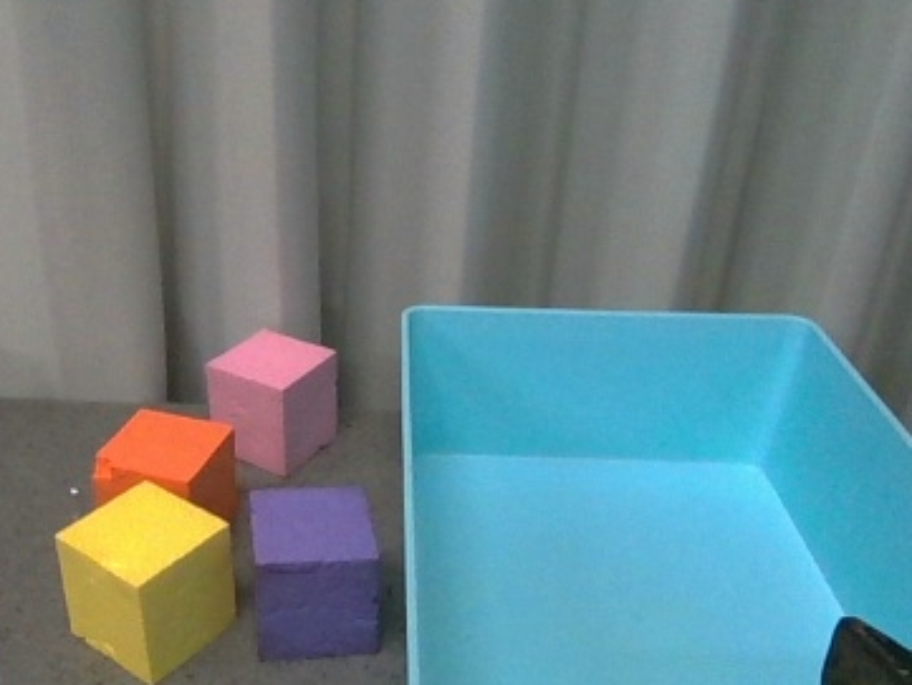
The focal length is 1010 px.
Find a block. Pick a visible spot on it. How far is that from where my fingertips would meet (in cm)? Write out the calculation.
Where the fingertips would meet: pixel (385, 645), depth ≈ 10.0 cm
Block: pixel (145, 564), depth ≈ 45.5 cm
Ahead = object depth − fingertip depth = 45.5 − 10.0 = 35.5 cm
Right of the fingertips ≈ -8.1 cm
Down from the fingertips ≈ 4.3 cm
Total distance = √(ahead² + right² + down²) = √(35.5² + (-8.1)² + 4.3²) = 36.7 cm
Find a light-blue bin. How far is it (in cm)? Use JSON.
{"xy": [655, 501], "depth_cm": 60.4}
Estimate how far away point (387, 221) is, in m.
0.683
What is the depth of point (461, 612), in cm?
51.8
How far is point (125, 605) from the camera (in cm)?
45.7
